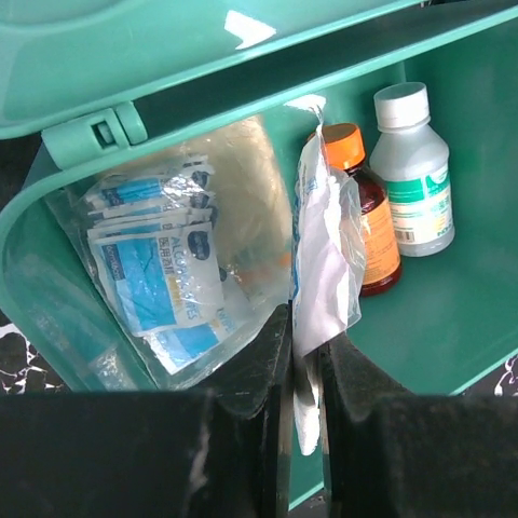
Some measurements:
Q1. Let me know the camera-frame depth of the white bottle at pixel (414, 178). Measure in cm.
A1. ~23.8 centimetres.

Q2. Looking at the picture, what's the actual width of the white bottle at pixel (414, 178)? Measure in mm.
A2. ~39 millimetres.

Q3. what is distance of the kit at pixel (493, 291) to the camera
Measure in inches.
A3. ~9.6 inches.

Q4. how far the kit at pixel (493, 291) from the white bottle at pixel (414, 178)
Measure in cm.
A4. ~8.0 centimetres.

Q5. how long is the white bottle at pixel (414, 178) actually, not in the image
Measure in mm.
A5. ~103 millimetres.

